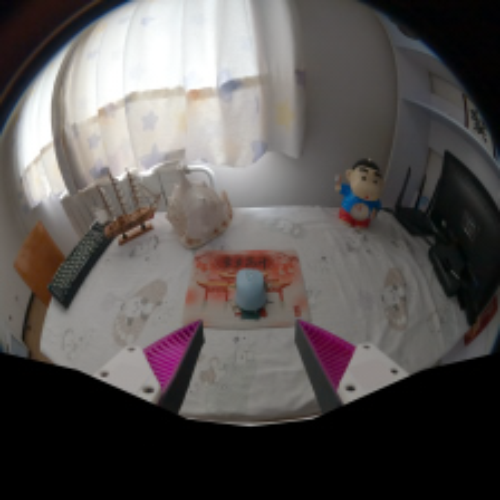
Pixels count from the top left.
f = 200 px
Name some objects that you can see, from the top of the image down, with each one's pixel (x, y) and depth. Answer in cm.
1. cartoon boy figurine: [360, 204]; 50.7 cm
2. wooden model sailboat: [126, 224]; 48.7 cm
3. light blue computer mouse: [251, 286]; 38.5 cm
4. red printed mouse pad: [210, 291]; 41.7 cm

